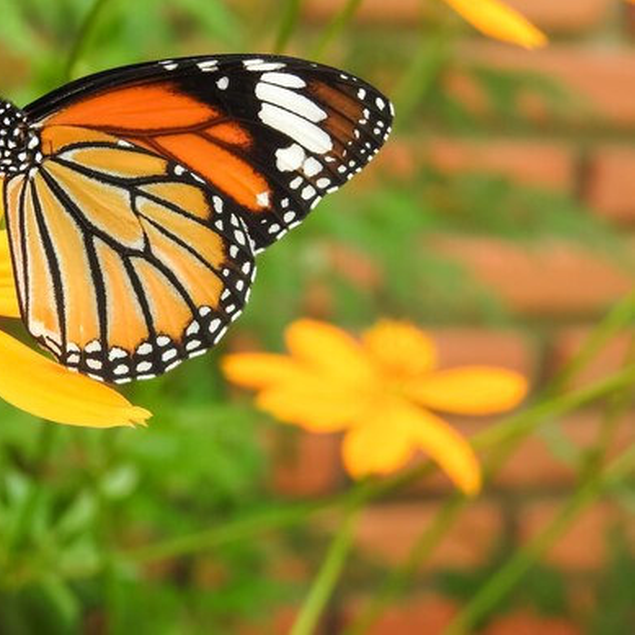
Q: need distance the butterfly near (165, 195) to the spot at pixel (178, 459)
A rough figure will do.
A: Around 7cm
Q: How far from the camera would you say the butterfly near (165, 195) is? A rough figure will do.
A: Around 30cm
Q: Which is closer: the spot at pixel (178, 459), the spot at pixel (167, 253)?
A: The spot at pixel (167, 253)
